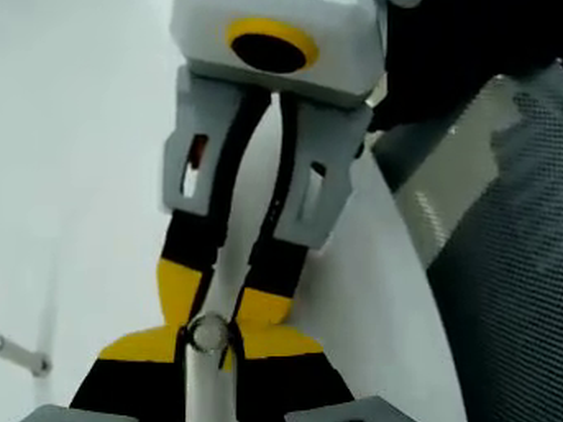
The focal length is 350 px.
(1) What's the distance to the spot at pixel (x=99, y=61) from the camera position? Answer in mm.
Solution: about 360 mm
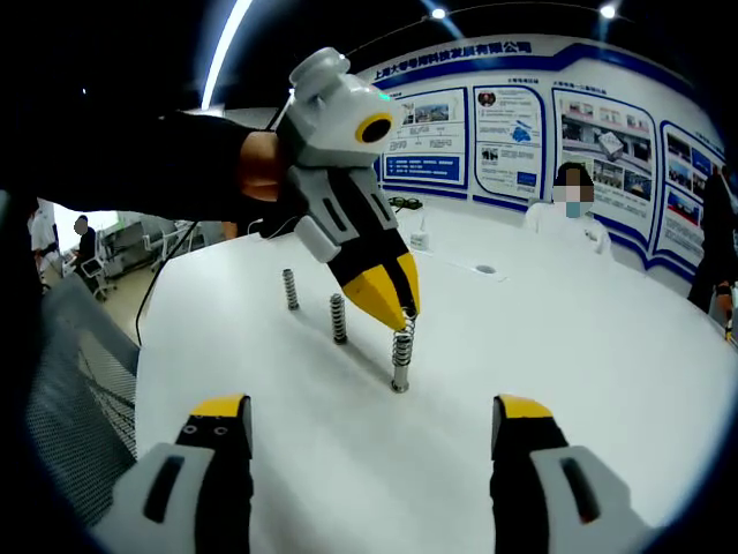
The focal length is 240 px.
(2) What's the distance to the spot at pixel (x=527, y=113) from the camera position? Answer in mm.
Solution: about 1303 mm
